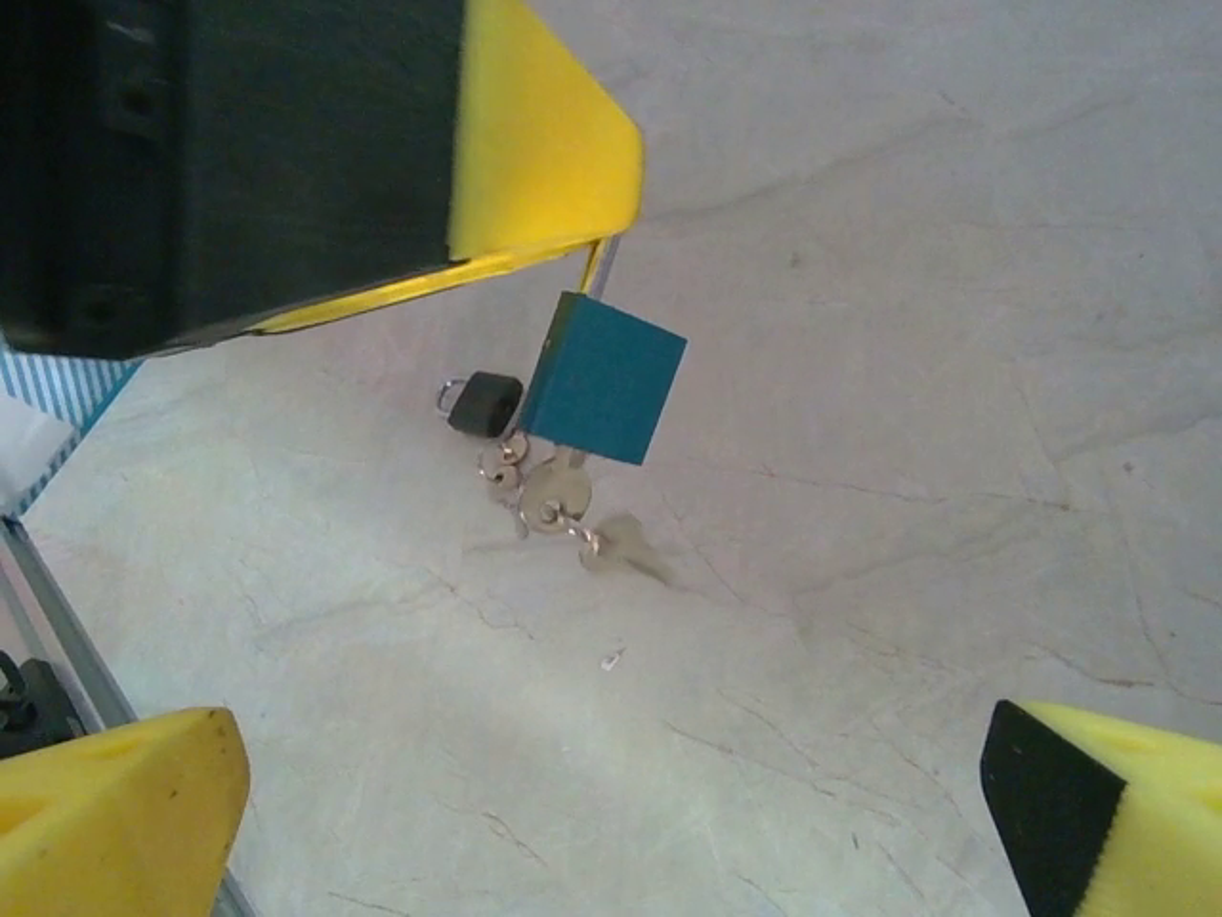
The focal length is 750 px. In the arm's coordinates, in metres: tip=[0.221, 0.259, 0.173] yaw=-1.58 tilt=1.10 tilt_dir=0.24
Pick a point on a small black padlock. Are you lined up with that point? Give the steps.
Small black padlock: pixel (482, 405)
Going straight down, the gripper lands at: (860, 861)
Gap right in the picture ≈ -0.137 m
Gap up in the picture ≈ 0.199 m
Picture right, in the arm's axes = (cos(yaw), sin(yaw)) = (cos(-1.58), sin(-1.58)) = (-0.009, -1.000)
Picture up, in the arm's axes = (-sin(yaw), cos(yaw)) = (1.000, -0.009)
Move = gap right × picture right + gap up × picture up = -0.137 × (-0.009, -1.000) + 0.199 × (1.000, -0.009) = (0.200, 0.135) m
New position = tip + move = (0.221, 0.259) + (0.200, 0.135) = (0.421, 0.394) m
Length of the move = √(0.200² + 0.135²) = 0.241 m
Lined up (within 0.02 m)? 0.241 ≥ 0.02, so no
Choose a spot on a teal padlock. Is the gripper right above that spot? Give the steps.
Teal padlock: pixel (606, 377)
Going straight down, the gripper lands at: (860, 861)
Gap right in the picture ≈ -0.002 m
Gap up in the picture ≈ 0.059 m
Picture right, in the arm's axes = (cos(yaw), sin(yaw)) = (cos(-1.58), sin(-1.58)) = (-0.009, -1.000)
Picture up, in the arm's axes = (-sin(yaw), cos(yaw)) = (1.000, -0.009)
Move = gap right × picture right + gap up × picture up = -0.002 × (-0.009, -1.000) + 0.059 × (1.000, -0.009) = (0.059, 0.001) m
New position = tip + move = (0.221, 0.259) + (0.059, 0.001) = (0.280, 0.260) m
Length of the move = √(0.059² + 0.001²) = 0.059 m
Lined up (within 0.02 m)? 0.059 ≥ 0.02, so no
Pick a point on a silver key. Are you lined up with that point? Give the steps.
Silver key: pixel (560, 499)
Going straight down, the gripper lands at: (860, 861)
Gap right in the picture ≈ -0.101 m
Gap up in the picture ≈ 0.145 m
Picture right, in the arm's axes = (cos(yaw), sin(yaw)) = (cos(-1.58), sin(-1.58)) = (-0.009, -1.000)
Picture up, in the arm's axes = (-sin(yaw), cos(yaw)) = (1.000, -0.009)
Move = gap right × picture right + gap up × picture up = -0.101 × (-0.009, -1.000) + 0.145 × (1.000, -0.009) = (0.146, 0.100) m
New position = tip + move = (0.221, 0.259) + (0.146, 0.100) = (0.367, 0.359) m
Length of the move = √(0.146² + 0.100²) = 0.177 m
Lined up (within 0.02 m)? 0.177 ≥ 0.02, so no
